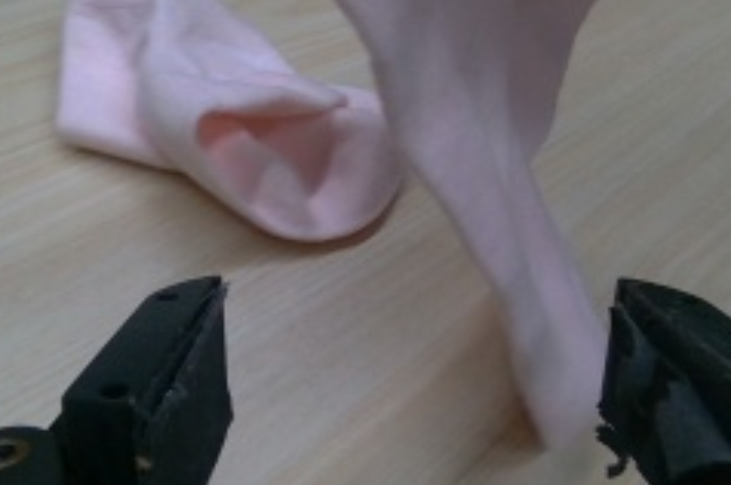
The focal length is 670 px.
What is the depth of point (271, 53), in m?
0.222
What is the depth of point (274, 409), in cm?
15.1
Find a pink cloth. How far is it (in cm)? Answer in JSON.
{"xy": [185, 99], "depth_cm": 16.1}
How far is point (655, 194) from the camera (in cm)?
23.4
